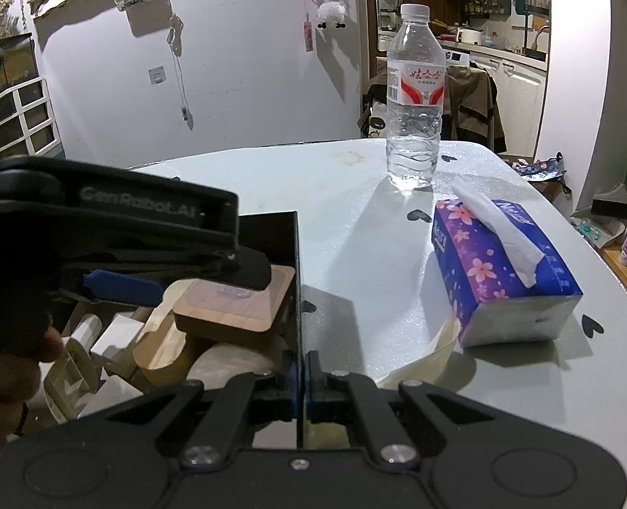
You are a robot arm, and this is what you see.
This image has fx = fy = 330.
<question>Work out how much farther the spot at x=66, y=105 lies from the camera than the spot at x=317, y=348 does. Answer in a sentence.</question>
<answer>The distance from the camera to the spot at x=66, y=105 exceeds that to the spot at x=317, y=348 by 67.1 centimeters.</answer>
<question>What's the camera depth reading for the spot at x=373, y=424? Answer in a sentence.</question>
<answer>The estimated depth of the spot at x=373, y=424 from the camera is 6.3 centimeters.</answer>
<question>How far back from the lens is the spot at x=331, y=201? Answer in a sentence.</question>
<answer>Judging by eye, the spot at x=331, y=201 is 37.8 centimeters from the camera.</answer>
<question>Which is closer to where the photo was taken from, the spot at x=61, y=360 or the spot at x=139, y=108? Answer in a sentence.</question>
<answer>The spot at x=61, y=360 and the spot at x=139, y=108 differ in depth, and the closer of them is the spot at x=61, y=360.</answer>
